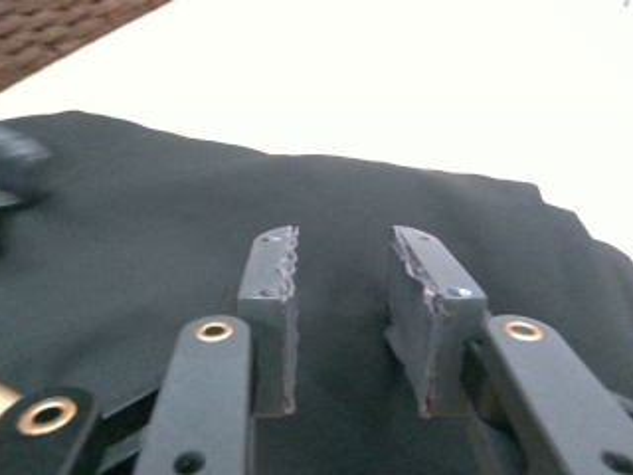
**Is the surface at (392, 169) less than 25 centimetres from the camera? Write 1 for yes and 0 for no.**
1

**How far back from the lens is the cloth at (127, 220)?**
19.5 centimetres

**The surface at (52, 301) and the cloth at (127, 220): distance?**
4.6 centimetres

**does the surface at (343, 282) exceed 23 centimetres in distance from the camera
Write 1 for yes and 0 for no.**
0

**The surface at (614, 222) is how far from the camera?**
19.1 centimetres

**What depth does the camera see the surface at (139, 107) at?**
28.2 centimetres

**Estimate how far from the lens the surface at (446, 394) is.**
8.2 centimetres

